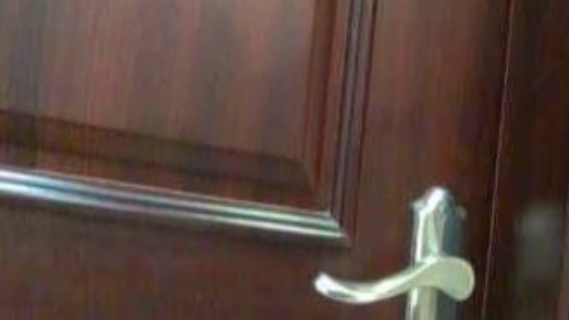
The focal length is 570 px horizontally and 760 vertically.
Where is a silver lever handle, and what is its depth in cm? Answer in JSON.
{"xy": [446, 273], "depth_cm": 41.4}
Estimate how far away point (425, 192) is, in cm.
45.9
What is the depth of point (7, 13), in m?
0.387
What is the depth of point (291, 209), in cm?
43.9
